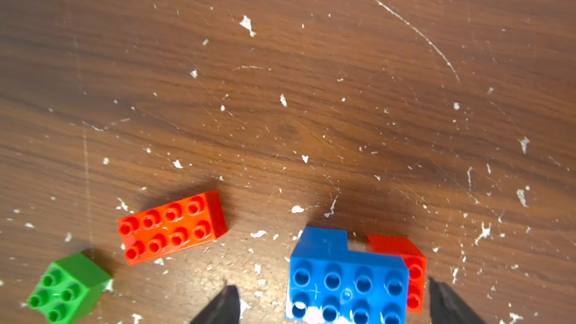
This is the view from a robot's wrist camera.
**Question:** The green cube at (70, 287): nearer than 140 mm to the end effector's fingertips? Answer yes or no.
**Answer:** no

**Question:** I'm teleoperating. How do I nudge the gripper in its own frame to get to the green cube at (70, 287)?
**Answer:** left by 176 mm, down by 64 mm and forward by 54 mm

